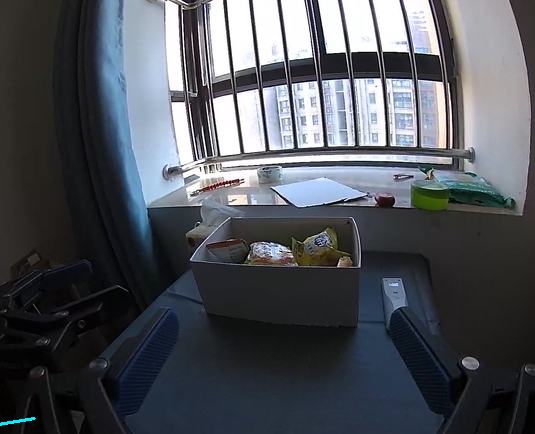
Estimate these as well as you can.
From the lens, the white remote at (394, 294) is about 16.3 in away.
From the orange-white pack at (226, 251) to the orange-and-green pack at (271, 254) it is 4.0 in.
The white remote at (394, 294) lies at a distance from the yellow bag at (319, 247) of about 6.7 in.
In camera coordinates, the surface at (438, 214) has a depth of 20.2 in.
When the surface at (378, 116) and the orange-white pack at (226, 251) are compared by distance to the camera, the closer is the orange-white pack at (226, 251).
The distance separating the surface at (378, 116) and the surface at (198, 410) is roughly 41.1 in.
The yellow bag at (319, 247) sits 18.2 in from the camera.
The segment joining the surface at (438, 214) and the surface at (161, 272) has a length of 34.8 in.
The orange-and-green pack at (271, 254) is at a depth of 17.9 in.
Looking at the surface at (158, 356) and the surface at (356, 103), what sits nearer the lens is the surface at (158, 356).
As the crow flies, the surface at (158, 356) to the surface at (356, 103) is 40.3 in.
